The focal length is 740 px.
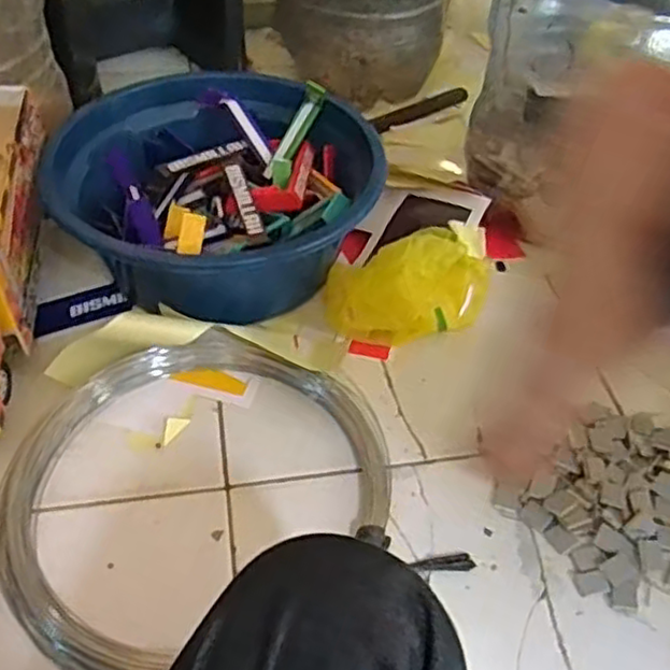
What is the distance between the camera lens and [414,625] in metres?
0.32

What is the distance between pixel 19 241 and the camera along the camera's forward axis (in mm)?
691

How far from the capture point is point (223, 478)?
677 mm

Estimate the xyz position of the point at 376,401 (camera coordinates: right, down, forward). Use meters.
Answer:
(0.042, 0.067, 0.738)

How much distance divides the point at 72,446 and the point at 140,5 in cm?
60.5

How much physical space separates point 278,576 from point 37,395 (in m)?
0.45

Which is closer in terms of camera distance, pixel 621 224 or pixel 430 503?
pixel 621 224

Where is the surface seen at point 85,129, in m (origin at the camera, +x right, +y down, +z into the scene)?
(-0.279, -0.229, 0.823)

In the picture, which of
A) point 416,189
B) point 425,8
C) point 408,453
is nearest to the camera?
point 408,453

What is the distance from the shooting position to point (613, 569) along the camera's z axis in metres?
0.62

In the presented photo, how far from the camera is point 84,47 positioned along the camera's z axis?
0.96 m

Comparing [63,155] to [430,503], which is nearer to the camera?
[430,503]

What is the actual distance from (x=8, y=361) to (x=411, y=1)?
0.70 metres

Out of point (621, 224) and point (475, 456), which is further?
point (475, 456)

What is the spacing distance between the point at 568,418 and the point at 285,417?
0.894 ft

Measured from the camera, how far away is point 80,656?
561 mm

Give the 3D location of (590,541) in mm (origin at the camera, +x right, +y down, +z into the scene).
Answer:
(221, 178, 636)

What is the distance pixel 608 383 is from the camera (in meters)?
0.75

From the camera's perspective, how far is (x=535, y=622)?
0.60 meters

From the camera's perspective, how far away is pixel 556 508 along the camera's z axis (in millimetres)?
657

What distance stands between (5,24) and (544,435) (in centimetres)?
69.2

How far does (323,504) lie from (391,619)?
35.6 cm

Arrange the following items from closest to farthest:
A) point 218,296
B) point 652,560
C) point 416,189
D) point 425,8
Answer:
point 652,560 < point 218,296 < point 416,189 < point 425,8
